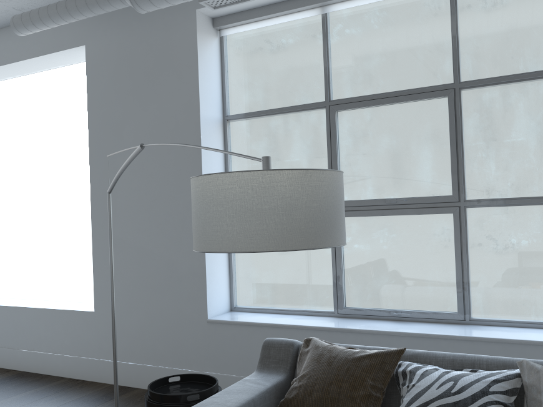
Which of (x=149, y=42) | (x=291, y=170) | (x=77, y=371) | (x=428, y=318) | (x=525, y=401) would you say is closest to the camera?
(x=291, y=170)

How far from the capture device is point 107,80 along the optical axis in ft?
15.2

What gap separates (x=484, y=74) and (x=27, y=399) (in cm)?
1864

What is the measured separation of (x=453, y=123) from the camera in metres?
3.63

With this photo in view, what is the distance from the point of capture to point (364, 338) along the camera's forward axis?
3578mm

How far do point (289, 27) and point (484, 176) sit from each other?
27.2 ft

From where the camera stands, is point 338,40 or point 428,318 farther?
point 338,40

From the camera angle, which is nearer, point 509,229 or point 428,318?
point 428,318

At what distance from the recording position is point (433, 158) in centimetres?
1887

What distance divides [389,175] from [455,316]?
14.8 metres

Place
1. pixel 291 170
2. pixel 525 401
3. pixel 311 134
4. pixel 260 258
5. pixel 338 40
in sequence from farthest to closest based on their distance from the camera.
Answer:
pixel 338 40 → pixel 311 134 → pixel 260 258 → pixel 525 401 → pixel 291 170

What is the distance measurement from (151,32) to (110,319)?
2.37m

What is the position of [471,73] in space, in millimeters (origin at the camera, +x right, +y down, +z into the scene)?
(6633, -4316, 18419)

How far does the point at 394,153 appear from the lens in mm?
17885

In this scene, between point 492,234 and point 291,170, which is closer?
point 291,170

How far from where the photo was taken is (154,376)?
4371 millimetres

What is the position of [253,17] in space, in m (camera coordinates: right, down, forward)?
(-0.14, -1.42, 4.22)

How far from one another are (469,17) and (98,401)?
18983 mm

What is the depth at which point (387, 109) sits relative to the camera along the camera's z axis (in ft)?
61.5

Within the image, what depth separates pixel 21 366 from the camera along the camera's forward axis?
5.11 m

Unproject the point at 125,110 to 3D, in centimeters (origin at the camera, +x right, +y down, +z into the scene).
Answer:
(-120, -76, 453)

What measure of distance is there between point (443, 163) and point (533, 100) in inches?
148

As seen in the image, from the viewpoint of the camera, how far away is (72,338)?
4.82 meters
